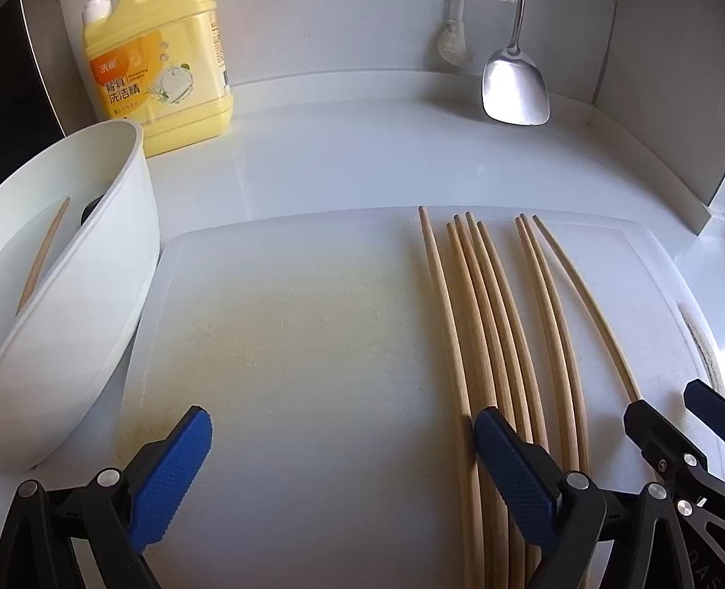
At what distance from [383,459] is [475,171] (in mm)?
230

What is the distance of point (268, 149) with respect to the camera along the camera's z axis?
270 millimetres

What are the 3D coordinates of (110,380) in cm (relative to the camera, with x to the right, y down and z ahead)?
(-12.9, 4.2, 12.9)

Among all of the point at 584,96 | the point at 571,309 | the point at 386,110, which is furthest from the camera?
the point at 584,96

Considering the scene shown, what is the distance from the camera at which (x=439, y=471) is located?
0.349ft

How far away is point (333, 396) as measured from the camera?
0.125 meters

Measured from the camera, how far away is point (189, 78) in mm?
234

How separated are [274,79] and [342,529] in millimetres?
418

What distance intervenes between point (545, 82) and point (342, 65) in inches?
11.69

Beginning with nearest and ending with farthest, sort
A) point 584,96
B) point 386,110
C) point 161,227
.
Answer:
point 161,227 < point 386,110 < point 584,96

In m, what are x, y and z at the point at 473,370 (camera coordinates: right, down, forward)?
(0.047, 0.031, 0.132)

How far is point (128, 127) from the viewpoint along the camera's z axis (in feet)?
0.535

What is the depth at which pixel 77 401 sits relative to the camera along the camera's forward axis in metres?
0.103

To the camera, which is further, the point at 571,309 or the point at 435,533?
the point at 571,309

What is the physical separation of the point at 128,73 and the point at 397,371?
34.6cm

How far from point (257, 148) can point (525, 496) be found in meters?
0.309

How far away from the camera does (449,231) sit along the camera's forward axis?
180 mm

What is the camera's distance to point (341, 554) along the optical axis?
0.087 m

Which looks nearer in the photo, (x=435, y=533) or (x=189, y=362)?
(x=435, y=533)

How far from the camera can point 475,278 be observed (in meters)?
0.159

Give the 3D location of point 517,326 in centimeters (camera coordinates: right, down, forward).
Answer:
(7.3, 1.4, 14.2)

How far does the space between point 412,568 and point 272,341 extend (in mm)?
109

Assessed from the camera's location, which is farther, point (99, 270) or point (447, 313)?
point (447, 313)
